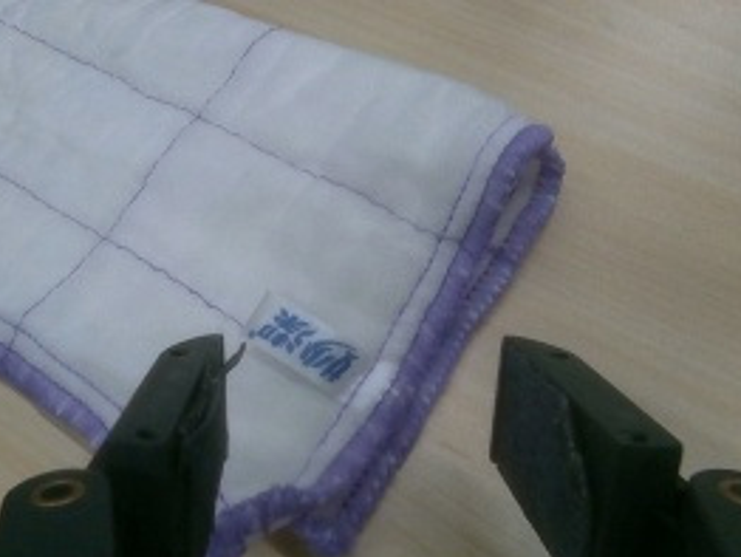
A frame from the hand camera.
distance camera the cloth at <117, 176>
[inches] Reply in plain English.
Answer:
Measured from the camera, the cloth at <117, 176> is 7.2 in away.
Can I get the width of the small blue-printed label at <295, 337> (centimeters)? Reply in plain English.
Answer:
The small blue-printed label at <295, 337> has a width of 1.3 cm.
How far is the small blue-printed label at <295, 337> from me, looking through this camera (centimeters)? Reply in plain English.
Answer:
The small blue-printed label at <295, 337> appears at a camera distance of 15.0 cm.
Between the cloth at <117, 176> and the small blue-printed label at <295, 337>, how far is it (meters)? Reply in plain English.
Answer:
The straight-line distance between the small blue-printed label at <295, 337> and the cloth at <117, 176> is 0.079 m.
